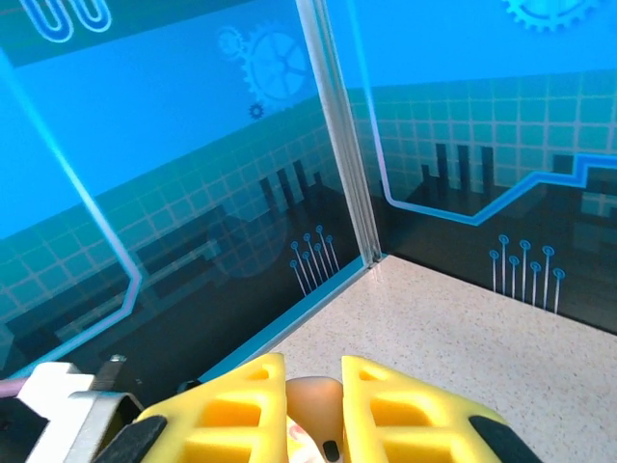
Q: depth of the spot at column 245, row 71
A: It's about 67.8 centimeters away.
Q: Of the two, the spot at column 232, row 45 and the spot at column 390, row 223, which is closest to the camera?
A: That's the spot at column 232, row 45.
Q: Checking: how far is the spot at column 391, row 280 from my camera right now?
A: Close to 85.0 centimeters.
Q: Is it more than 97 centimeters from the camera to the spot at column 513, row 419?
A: Nope
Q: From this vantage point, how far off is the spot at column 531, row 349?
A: 60.8 centimeters.
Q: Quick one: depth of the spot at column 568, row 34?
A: Around 45.4 centimeters.
